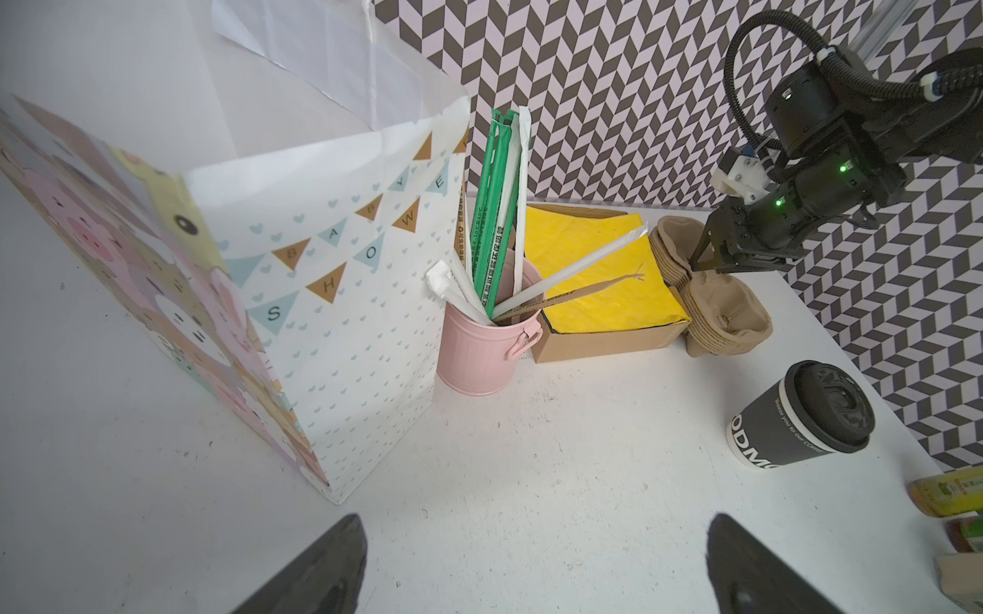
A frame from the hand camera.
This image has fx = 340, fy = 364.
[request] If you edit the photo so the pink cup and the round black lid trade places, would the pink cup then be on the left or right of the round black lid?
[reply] right
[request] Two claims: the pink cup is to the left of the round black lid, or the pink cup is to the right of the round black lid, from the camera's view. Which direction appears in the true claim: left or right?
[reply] left
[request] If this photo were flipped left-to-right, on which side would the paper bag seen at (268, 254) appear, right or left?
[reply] right
